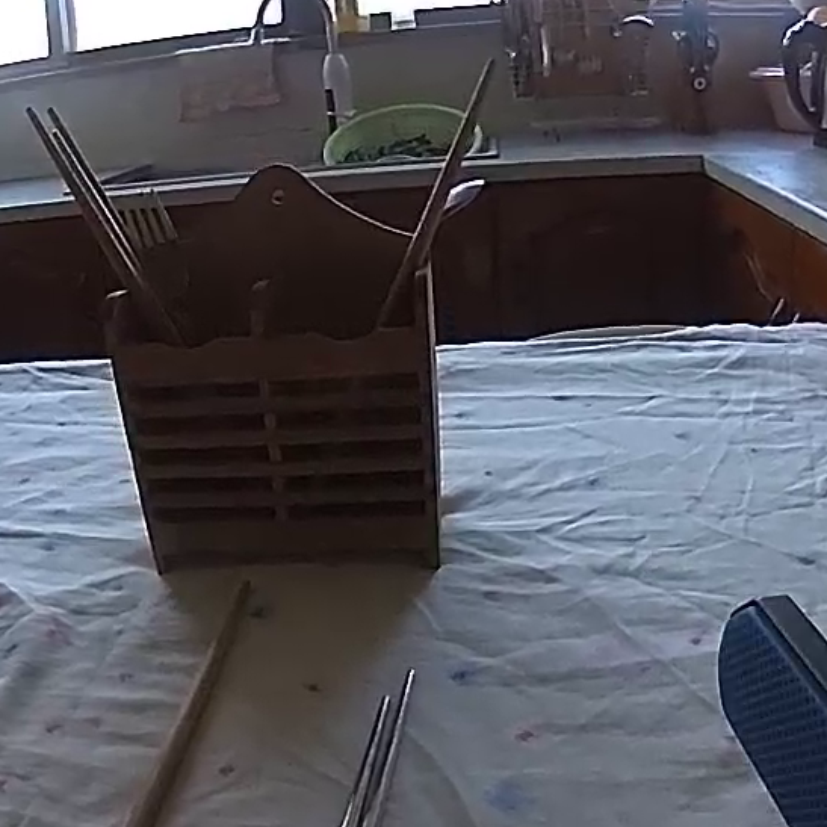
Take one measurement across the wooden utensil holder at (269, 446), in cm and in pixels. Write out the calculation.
True size ≈ 14.4 cm
Edge pixels: (127, 439), (435, 419)
Size in pixels = √((435 − 127)² + (439 − 419)²) = 309 px
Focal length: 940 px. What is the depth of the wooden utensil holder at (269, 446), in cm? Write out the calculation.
Distance = focal length × true size / size in pixels = 940 × 14.4 / 309 = 43.8 cm
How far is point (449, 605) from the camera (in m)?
0.395
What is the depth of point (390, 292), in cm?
43.8
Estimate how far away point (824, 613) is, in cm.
33.9
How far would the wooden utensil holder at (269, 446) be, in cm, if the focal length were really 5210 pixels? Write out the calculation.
Distance = focal length × true size / size in pixels = 5210 × 14.4 / 309 = 242.8 cm
